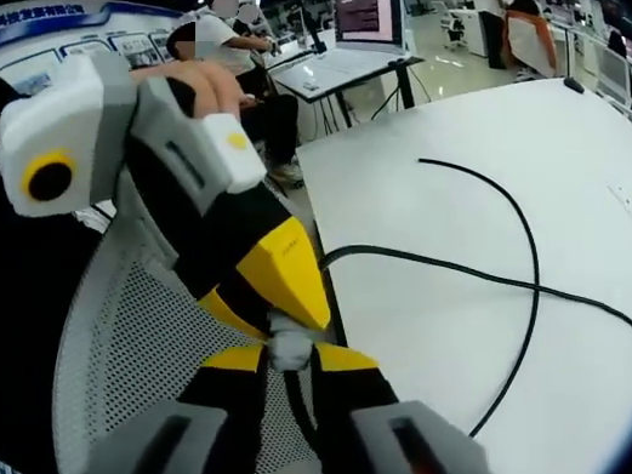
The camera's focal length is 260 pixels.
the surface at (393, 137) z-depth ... 496 mm.
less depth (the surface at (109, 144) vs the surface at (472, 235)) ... The surface at (109, 144).
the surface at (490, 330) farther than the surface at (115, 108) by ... 151 mm.
